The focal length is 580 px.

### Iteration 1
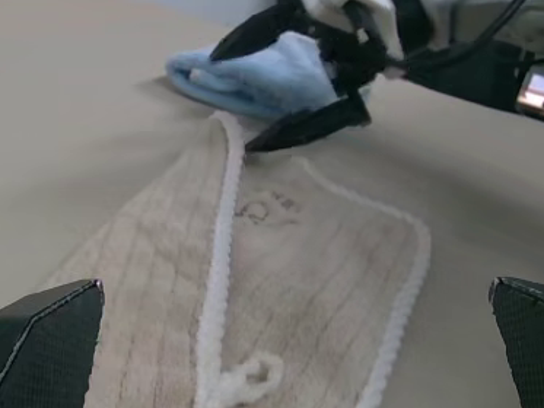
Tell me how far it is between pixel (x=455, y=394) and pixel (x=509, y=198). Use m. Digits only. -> 0.233
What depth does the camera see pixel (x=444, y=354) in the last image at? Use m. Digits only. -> 0.254
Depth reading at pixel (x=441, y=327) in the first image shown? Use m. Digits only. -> 0.271

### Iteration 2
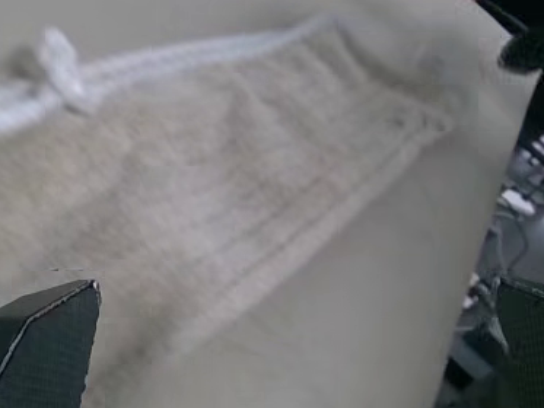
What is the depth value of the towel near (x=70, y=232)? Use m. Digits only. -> 0.166
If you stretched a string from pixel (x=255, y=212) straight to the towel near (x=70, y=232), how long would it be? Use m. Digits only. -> 0.077
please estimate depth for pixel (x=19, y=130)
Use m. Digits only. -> 0.180

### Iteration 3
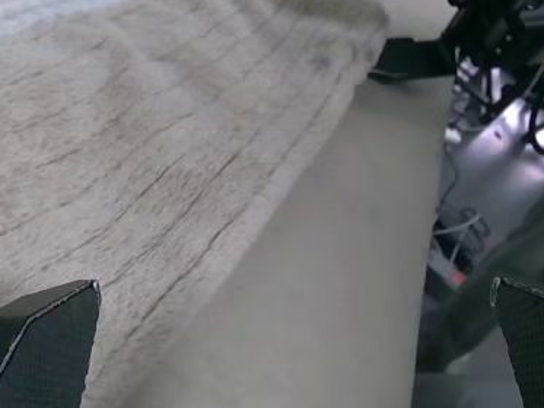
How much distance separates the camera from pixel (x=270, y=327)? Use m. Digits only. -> 0.169
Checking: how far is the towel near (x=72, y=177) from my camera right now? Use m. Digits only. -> 0.153
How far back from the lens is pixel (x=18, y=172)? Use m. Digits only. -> 0.143
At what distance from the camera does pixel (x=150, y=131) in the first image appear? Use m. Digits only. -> 0.426
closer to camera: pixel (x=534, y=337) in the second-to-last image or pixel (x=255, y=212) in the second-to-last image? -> pixel (x=534, y=337) in the second-to-last image
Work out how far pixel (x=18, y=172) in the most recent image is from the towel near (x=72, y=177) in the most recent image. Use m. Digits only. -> 0.014
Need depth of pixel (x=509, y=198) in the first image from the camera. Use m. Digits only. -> 0.427
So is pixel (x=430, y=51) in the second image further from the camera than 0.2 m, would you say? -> Yep.
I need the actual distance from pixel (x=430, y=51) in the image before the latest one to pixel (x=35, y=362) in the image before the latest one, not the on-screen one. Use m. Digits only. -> 0.451
